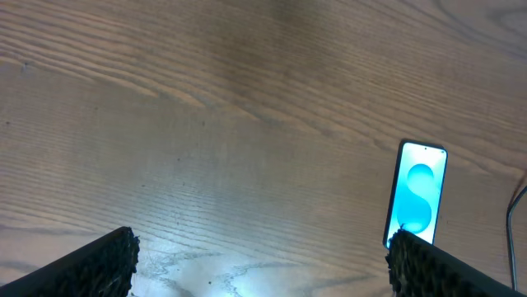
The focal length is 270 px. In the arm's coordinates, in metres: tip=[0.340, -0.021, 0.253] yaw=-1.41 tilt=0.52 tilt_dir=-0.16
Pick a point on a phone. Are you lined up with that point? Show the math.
Phone: pixel (422, 157)
Spot straight below the gripper: (228, 180)
Offset right in the picture ~ 0.277 m
Offset up in the picture ~ 0.035 m
Picture right, in the arm's axes = (cos(yaw), sin(yaw)) = (cos(-1.41), sin(-1.41)) = (0.160, -0.987)
Picture up, in the arm's axes = (-sin(yaw), cos(yaw)) = (0.987, 0.160)
Move = offset right * picture right + offset up * picture up = 0.277 * (0.160, -0.987) + 0.035 * (0.987, 0.160) = (0.079, -0.268) m
Target = tip + move = (0.340, -0.021) + (0.079, -0.268) = (0.419, -0.289) m
Length of the move = sqrt(0.079**2 + (-0.268)**2) = 0.279 m
Lined up (within 0.02 m)? 0.279 >= 0.02, so no
